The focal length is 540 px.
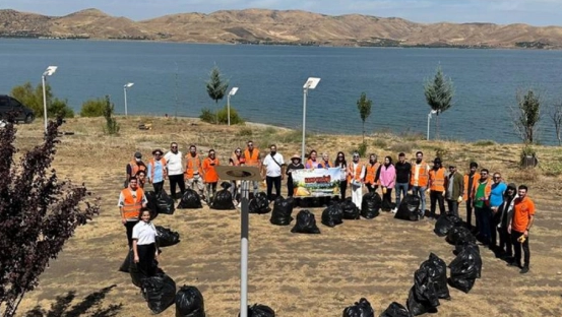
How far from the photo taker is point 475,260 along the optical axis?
9.54 m

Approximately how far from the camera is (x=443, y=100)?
34943 millimetres

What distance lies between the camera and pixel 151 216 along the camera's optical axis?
13.0m

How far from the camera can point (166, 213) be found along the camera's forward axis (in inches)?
536

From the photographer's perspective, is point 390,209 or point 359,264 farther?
point 390,209

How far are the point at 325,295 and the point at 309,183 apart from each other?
223 inches

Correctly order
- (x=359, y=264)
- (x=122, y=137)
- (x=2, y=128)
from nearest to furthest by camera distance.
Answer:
(x=2, y=128) → (x=359, y=264) → (x=122, y=137)

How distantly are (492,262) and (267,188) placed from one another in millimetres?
6095

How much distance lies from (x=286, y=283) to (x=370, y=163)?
551cm

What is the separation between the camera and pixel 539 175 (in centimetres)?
1956

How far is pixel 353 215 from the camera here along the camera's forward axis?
1356 centimetres

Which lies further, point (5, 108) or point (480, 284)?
point (5, 108)

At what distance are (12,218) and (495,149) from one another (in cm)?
2509

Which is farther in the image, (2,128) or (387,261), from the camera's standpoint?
(387,261)

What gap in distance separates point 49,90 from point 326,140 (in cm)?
2241

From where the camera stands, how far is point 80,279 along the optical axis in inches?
379

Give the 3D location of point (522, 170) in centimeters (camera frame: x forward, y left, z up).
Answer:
(1992, -882, -42)

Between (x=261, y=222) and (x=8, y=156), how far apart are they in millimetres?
8251

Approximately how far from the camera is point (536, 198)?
1620 cm

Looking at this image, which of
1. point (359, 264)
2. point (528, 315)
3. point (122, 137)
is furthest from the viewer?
point (122, 137)

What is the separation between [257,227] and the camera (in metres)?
12.8

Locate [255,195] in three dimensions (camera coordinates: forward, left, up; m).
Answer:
(14.09, 0.66, -0.96)

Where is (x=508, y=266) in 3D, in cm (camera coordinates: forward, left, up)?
(1059, -439, -209)
